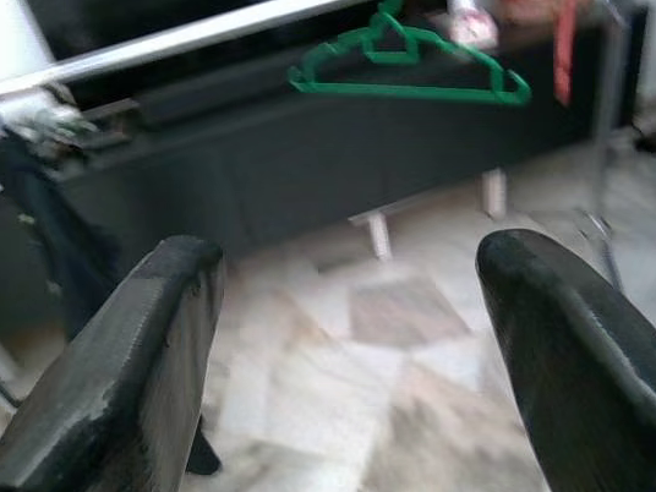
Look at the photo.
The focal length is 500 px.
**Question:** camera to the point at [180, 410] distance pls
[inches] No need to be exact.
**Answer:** Its depth is about 3 inches.

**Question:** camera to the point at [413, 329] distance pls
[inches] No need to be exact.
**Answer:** Its depth is about 48 inches.

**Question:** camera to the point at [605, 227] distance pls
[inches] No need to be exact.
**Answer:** Its depth is about 36 inches.

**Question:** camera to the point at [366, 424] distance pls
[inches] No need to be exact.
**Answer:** Its depth is about 41 inches.

